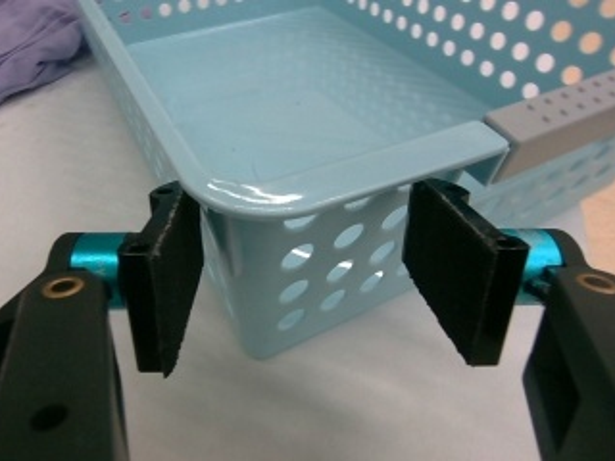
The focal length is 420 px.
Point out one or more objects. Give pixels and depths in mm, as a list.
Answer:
- basket (364,168): 90 mm

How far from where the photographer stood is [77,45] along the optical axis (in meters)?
0.274

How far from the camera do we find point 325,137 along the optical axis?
0.226m

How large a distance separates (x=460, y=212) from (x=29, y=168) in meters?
0.212

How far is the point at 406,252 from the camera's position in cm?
10.3

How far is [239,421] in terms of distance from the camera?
12.7cm

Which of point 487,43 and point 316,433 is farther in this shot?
point 487,43

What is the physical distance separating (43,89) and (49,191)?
4.25 inches

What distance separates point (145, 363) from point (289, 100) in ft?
0.664

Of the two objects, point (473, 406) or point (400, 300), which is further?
point (400, 300)

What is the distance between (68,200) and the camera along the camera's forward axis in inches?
7.41

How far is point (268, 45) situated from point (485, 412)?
0.258 m

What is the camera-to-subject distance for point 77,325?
5.7 cm

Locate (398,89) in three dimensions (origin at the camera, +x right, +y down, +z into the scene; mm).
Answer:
(54, -85, 256)

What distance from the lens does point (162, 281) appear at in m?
0.070

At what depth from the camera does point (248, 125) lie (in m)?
0.231

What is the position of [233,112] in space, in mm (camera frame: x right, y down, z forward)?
(-43, -68, 239)

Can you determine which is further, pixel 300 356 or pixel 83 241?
pixel 300 356
